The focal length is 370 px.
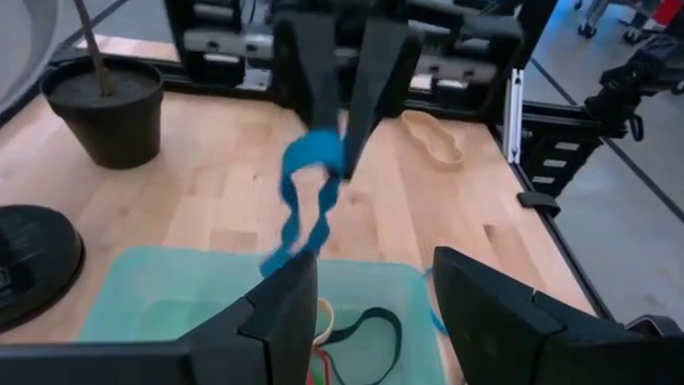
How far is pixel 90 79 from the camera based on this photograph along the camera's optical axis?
0.42 m

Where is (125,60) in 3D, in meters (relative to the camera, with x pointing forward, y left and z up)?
(0.447, 0.268, 0.164)

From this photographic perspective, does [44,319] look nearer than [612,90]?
Yes

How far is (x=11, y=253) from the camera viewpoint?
0.31m

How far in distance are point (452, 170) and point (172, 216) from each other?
387mm

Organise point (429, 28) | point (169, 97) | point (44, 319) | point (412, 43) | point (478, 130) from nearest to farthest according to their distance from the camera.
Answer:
1. point (412, 43)
2. point (429, 28)
3. point (44, 319)
4. point (169, 97)
5. point (478, 130)

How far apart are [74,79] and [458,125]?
564mm

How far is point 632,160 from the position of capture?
2.47 metres

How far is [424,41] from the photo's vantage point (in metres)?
0.20

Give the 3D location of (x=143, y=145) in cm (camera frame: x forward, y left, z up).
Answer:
(44.0, 24.2, 5.7)

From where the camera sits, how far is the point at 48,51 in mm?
191

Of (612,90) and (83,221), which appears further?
(612,90)

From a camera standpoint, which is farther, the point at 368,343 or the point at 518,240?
the point at 518,240

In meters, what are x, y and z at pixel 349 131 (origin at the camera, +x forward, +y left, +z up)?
(0.161, -0.003, 0.027)

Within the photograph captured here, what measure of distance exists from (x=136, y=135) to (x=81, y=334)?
25.0 centimetres

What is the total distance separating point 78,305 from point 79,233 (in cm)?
7.7

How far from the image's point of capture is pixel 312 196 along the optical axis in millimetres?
461

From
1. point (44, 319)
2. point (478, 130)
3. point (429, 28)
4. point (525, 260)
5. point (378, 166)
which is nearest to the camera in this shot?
point (429, 28)

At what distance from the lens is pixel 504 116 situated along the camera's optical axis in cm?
64.7

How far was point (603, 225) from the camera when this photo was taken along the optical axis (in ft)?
6.32

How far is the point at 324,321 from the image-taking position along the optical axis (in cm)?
33.4

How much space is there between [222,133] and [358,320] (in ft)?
1.11

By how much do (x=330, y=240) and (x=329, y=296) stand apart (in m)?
0.08
